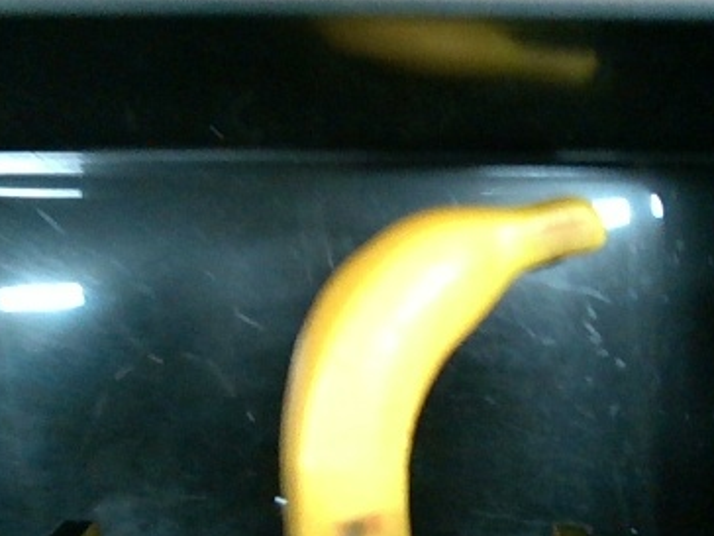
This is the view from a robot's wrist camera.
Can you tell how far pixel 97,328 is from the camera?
Pixel 97,328 is at a depth of 9.3 inches.
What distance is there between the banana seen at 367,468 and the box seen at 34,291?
The estimated distance from the box seen at 34,291 to the banana seen at 367,468 is 4.6 inches.
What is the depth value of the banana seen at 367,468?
The depth at the banana seen at 367,468 is 7.8 inches.
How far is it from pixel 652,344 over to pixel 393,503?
From pixel 652,344 to pixel 393,503 it is 3.9 inches.
